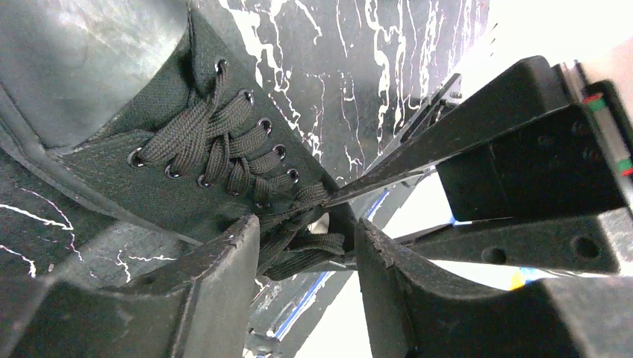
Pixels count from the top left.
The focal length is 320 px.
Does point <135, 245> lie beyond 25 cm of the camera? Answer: No
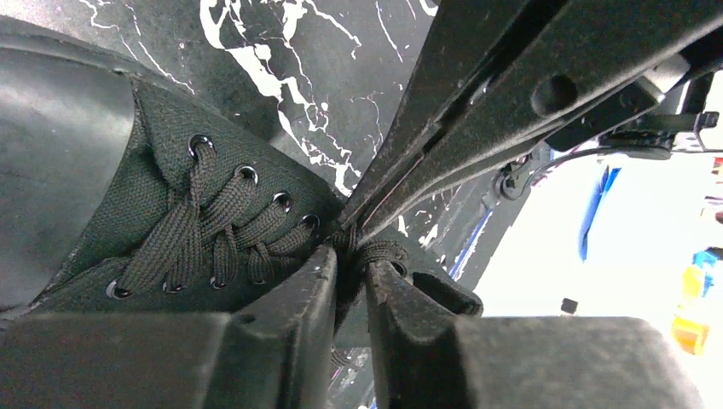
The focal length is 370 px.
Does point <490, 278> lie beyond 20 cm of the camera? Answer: Yes
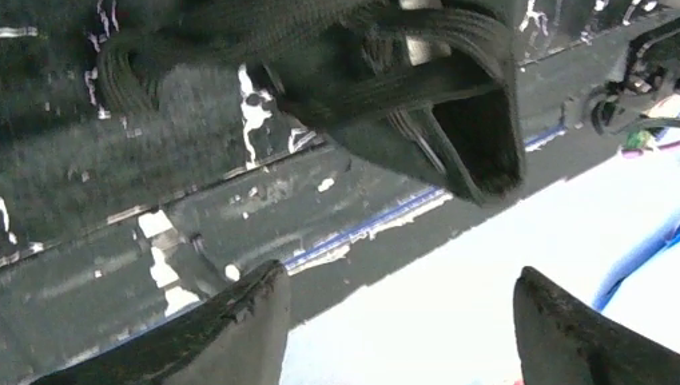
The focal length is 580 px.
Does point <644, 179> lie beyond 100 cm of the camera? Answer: No
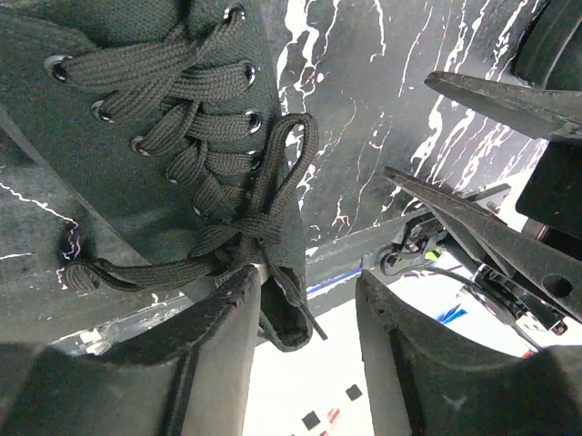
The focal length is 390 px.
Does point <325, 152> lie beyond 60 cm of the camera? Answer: No
